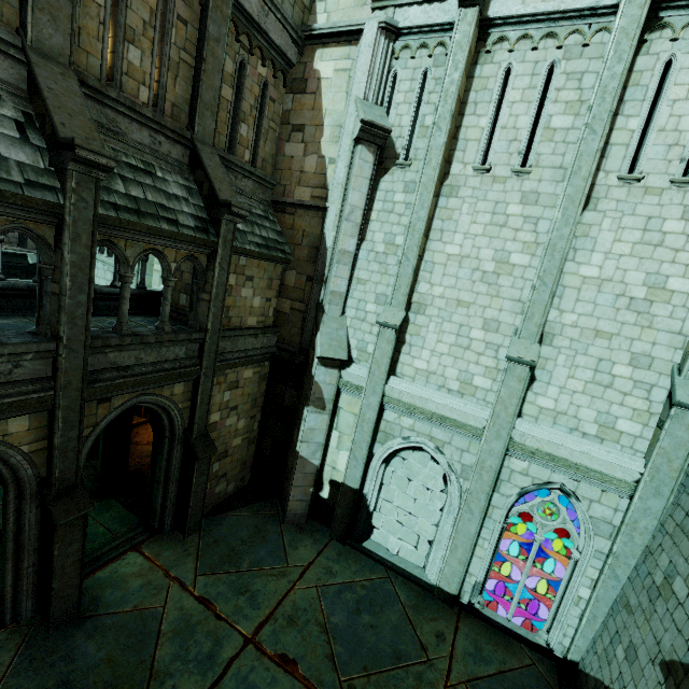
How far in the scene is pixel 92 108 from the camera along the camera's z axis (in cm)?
663

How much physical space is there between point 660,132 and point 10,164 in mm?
12137

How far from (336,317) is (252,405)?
13.6 ft

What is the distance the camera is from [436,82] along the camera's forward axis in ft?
30.6

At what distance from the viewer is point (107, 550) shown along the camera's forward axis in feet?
29.3

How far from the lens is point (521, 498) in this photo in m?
9.14

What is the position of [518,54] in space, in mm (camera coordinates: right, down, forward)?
(4266, -7119, 8453)

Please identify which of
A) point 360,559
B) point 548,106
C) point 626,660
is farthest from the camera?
point 360,559

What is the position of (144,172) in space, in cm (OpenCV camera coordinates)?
(-424, -364, 731)

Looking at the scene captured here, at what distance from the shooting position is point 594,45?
780 cm

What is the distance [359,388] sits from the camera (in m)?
10.3

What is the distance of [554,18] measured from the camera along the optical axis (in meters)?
7.99

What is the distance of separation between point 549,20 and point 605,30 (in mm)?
1229

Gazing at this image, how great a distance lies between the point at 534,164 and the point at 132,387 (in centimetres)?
1074

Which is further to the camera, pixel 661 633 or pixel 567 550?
pixel 567 550

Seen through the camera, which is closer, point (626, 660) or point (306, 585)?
point (626, 660)

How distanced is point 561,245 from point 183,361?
31.0 ft

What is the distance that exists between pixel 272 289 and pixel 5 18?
23.8 feet

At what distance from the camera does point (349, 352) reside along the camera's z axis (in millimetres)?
10695

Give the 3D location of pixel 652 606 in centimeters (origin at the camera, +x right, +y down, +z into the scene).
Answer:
(586, 498, 654)

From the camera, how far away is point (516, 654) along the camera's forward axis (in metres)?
8.59

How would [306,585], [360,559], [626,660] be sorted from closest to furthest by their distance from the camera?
[626,660], [306,585], [360,559]

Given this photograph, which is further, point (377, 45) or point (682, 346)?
point (377, 45)
